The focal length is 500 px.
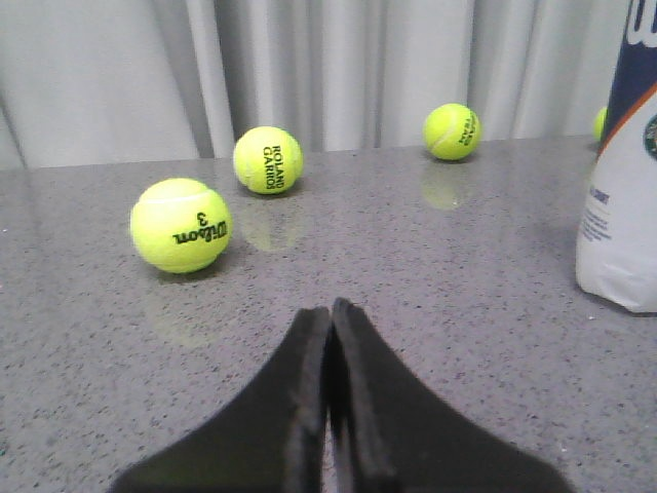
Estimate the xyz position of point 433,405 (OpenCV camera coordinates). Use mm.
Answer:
(16, 27, 76)

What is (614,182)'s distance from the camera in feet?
0.970

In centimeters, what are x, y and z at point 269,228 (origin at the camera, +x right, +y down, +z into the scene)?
(-5.2, 0.4, 43.6)

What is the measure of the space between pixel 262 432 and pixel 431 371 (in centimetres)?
21.9

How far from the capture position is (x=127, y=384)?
266 mm

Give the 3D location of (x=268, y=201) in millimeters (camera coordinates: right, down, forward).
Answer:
(-60, -21, 491)

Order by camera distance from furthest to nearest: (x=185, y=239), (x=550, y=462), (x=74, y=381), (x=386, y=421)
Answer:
1. (x=185, y=239)
2. (x=74, y=381)
3. (x=550, y=462)
4. (x=386, y=421)

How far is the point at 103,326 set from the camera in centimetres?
31.3

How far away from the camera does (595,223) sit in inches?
12.29

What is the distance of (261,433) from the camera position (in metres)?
0.068

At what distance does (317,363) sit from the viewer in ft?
0.304

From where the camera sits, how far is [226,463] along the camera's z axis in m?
0.060

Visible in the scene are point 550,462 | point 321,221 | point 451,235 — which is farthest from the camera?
point 321,221

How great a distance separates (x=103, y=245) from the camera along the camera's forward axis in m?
0.411

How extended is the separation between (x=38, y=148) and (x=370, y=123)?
40.1 cm

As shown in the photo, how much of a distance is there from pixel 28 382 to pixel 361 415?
10.23 inches

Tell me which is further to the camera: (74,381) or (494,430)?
(74,381)

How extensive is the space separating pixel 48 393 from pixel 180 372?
2.57 inches

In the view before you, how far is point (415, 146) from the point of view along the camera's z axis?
658 millimetres

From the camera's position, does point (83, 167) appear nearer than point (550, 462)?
No

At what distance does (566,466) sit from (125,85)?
54.7 cm

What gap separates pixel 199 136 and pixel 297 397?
0.580 m
